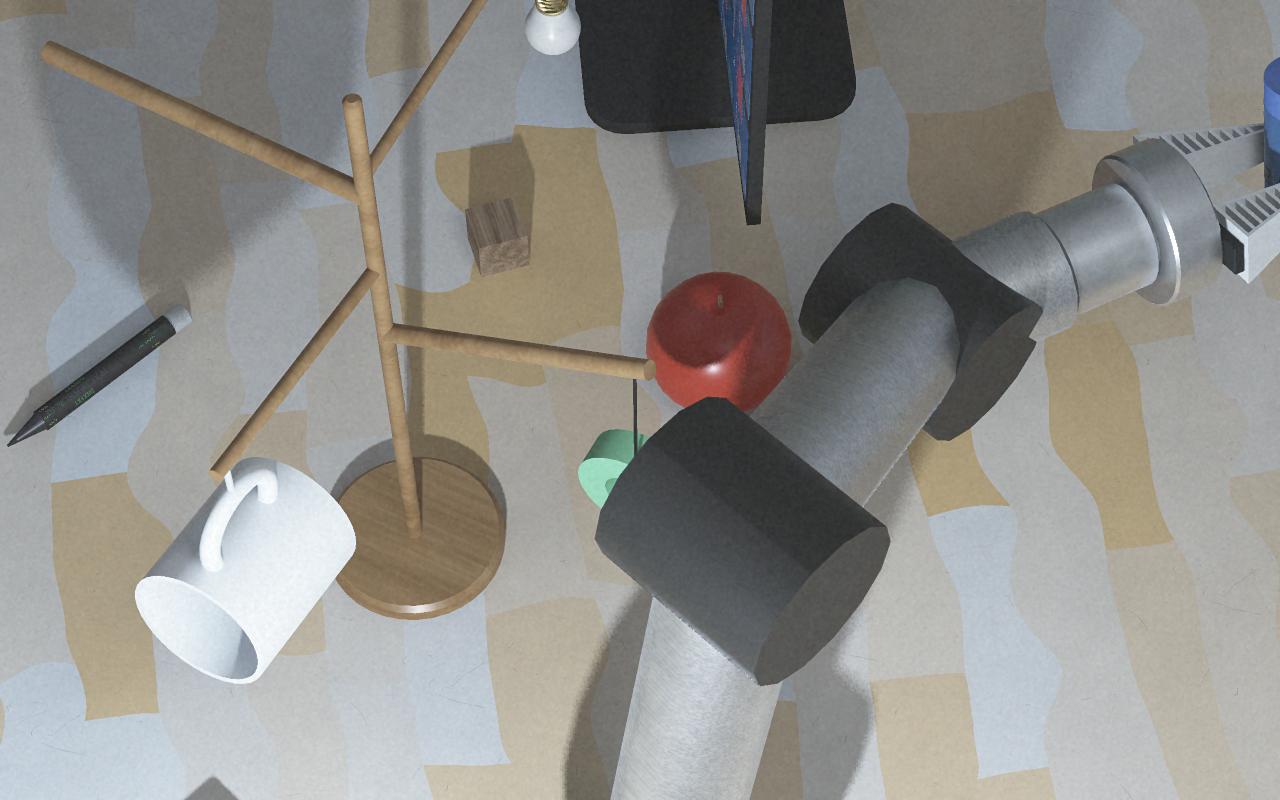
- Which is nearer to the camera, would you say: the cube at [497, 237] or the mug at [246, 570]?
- The mug.
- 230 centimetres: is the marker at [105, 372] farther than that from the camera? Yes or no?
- No.
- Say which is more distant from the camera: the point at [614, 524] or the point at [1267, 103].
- The point at [1267, 103].
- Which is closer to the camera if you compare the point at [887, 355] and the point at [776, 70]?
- The point at [887, 355].
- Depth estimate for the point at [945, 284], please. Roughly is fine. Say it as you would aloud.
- One hundred thirty-six centimetres.
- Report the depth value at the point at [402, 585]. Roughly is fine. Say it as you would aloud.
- One hundred fifty-eight centimetres.
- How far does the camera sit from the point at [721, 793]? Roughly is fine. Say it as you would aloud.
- One hundred twenty-five centimetres.
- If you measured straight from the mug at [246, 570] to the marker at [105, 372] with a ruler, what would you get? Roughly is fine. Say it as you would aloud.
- Thirty-five centimetres.
